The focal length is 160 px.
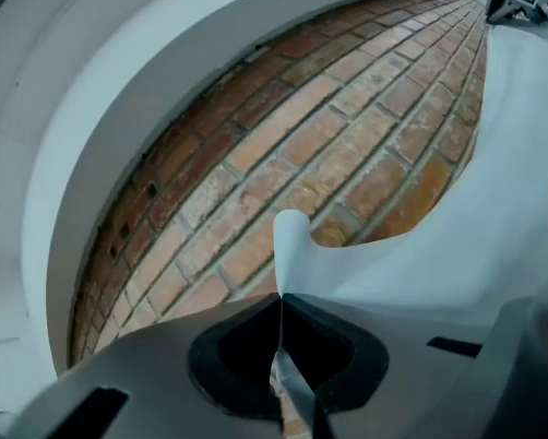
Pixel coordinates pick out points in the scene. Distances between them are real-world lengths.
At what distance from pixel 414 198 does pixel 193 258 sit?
1.108 ft

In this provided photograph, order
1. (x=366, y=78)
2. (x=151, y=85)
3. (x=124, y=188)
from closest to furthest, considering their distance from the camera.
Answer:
(x=151, y=85)
(x=366, y=78)
(x=124, y=188)

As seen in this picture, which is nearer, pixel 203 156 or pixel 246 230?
pixel 246 230

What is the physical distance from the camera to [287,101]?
238 millimetres

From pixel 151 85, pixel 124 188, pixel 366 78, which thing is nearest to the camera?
pixel 151 85

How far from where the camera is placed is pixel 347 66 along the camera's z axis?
8.71 inches

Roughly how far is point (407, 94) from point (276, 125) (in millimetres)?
242

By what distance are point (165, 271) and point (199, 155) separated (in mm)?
213

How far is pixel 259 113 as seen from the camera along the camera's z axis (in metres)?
0.247

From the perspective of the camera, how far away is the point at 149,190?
0.283 m

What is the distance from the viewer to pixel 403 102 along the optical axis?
195 millimetres

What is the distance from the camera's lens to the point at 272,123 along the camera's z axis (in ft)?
0.785

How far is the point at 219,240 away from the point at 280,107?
23.5 centimetres

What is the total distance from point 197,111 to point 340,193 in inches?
12.21

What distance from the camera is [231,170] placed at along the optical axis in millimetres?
246

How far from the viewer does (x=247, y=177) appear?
23.9cm

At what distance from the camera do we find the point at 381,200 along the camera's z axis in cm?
19.4

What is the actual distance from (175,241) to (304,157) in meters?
0.248

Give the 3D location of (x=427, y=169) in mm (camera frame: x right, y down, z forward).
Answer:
(223, -71, 181)

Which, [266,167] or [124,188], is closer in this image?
[266,167]

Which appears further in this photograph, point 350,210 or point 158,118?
point 158,118

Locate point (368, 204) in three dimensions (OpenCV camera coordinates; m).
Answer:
(0.124, -0.019, 0.198)

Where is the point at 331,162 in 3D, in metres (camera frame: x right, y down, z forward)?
(0.080, -0.080, 0.214)
